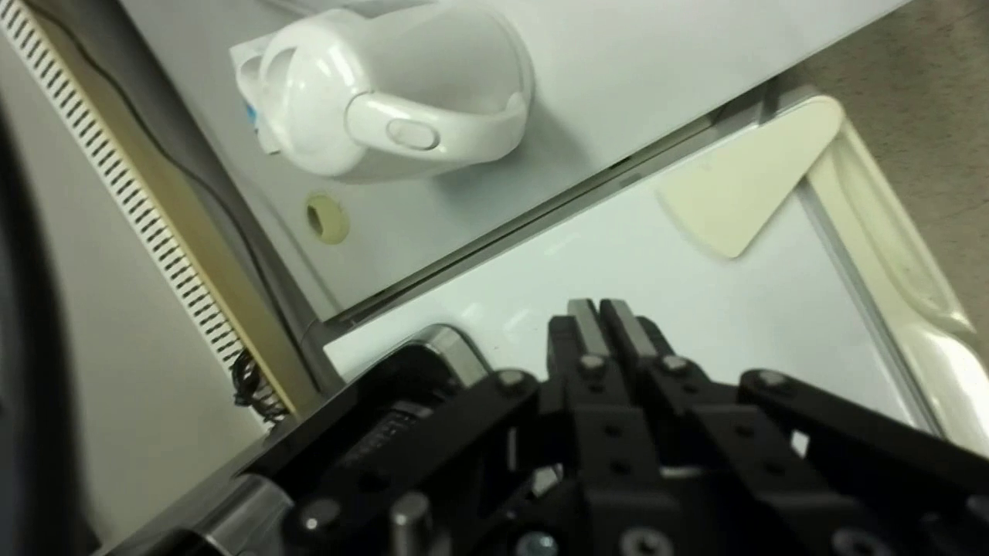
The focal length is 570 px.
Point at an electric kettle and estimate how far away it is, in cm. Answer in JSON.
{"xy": [443, 69], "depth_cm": 47.1}
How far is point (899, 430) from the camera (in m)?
0.106
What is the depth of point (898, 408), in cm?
39.2
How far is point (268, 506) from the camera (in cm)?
31.7
